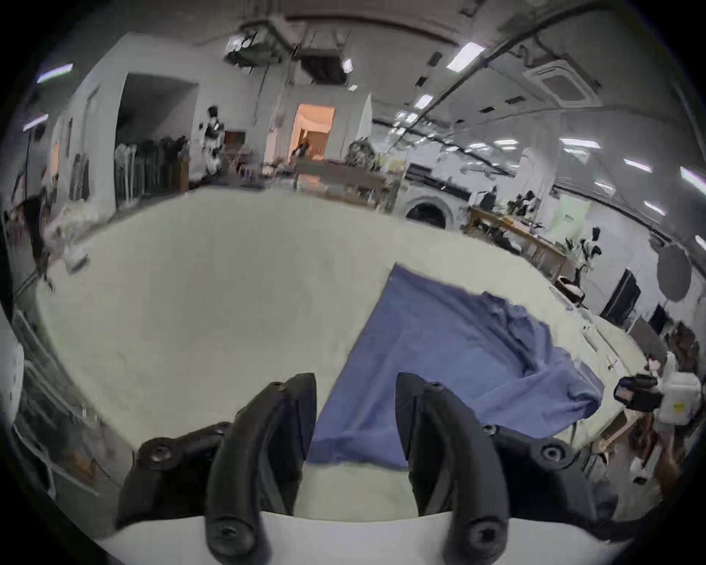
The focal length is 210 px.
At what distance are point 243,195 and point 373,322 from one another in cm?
80.7

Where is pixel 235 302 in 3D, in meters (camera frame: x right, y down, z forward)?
(-0.186, 0.030, 0.296)

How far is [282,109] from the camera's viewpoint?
452.0cm

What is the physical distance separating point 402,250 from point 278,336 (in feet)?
1.60

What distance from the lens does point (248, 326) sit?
26.7 centimetres

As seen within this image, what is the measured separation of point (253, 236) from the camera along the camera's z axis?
48.1 centimetres

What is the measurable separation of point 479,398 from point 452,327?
0.15 meters

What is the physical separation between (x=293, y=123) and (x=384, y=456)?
711.6 centimetres

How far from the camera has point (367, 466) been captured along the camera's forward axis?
15.9cm

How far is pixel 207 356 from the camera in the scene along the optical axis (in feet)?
0.69

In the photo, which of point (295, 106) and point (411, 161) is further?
point (411, 161)

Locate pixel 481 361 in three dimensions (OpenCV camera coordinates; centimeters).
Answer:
(22.4, 13.7, 30.6)

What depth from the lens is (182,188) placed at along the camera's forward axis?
311.6 centimetres

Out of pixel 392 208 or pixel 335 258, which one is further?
pixel 392 208

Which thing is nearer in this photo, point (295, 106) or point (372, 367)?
point (372, 367)

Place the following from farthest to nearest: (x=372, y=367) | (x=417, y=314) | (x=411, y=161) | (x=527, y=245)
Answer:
(x=411, y=161)
(x=527, y=245)
(x=417, y=314)
(x=372, y=367)

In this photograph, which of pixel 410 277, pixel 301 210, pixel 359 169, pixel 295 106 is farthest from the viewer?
pixel 295 106

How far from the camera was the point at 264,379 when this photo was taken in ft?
0.70

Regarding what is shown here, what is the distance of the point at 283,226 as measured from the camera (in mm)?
583

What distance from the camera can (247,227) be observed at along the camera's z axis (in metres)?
0.52

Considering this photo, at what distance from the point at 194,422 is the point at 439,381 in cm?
30.8

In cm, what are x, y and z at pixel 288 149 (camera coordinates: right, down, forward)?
(-196.8, -404.6, 534.4)

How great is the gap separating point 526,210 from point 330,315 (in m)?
4.90
